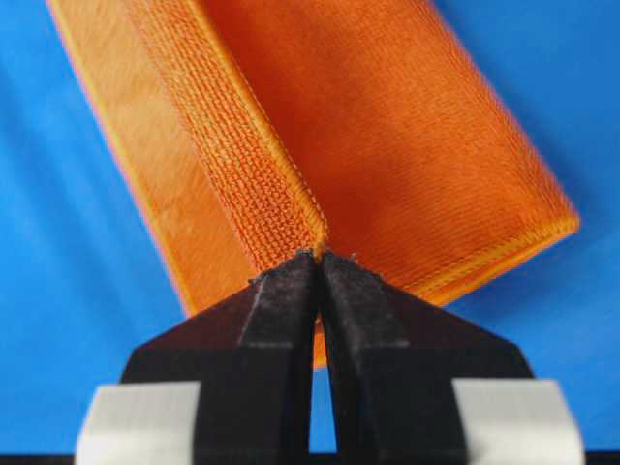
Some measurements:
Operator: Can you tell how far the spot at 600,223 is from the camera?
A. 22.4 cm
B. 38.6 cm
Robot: A.
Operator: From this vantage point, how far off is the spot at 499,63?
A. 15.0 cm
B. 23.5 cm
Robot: B.
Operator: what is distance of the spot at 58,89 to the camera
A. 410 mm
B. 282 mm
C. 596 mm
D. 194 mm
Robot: B.
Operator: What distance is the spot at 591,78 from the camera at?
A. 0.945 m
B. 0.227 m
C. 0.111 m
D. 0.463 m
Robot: B.
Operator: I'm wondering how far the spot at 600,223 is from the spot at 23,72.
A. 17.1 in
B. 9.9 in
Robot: B.
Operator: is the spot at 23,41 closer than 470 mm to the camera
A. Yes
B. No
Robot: A.
